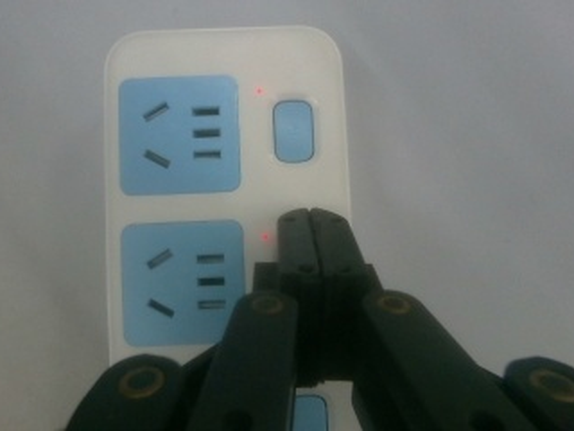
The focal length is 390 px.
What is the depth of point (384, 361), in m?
0.061
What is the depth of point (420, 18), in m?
0.145
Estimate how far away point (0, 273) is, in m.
0.138
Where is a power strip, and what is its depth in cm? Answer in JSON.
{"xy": [228, 155], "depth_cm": 11.2}
